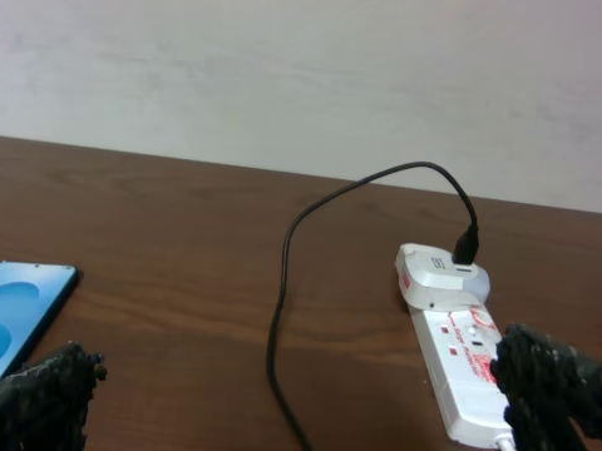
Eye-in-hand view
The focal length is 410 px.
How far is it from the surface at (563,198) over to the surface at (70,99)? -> about 0.751 m
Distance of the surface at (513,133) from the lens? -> about 0.583 m
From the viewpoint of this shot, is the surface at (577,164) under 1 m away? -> yes
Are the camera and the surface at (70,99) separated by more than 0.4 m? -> yes
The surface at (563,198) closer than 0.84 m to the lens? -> yes
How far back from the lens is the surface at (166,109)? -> about 0.581 m
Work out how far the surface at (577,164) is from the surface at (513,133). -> about 0.112 m
